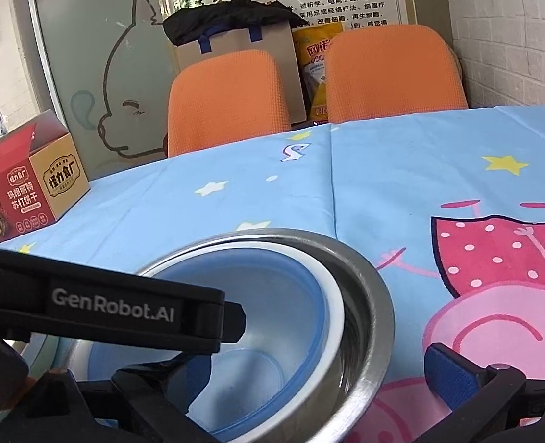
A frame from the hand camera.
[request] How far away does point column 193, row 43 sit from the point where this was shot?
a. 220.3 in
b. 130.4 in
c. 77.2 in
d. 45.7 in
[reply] d.
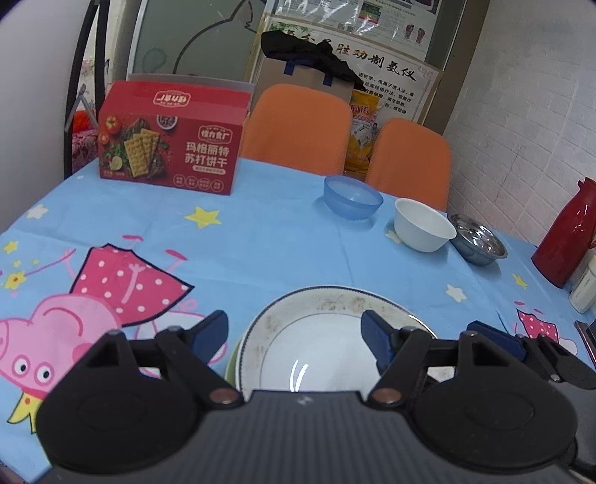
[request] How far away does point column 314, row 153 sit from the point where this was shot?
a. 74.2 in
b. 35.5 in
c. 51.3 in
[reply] b.
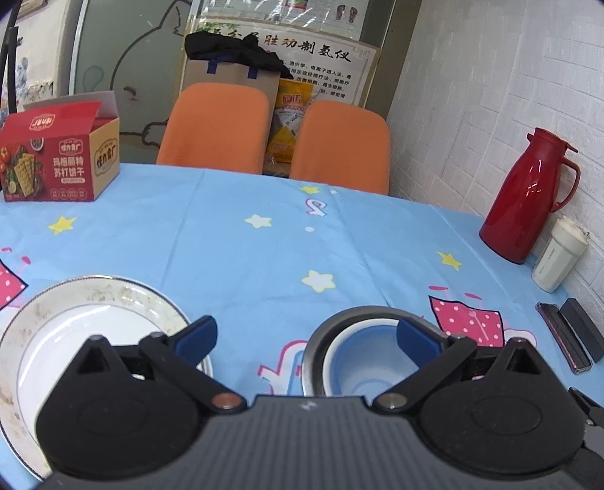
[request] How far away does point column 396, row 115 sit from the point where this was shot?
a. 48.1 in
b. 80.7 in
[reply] a.
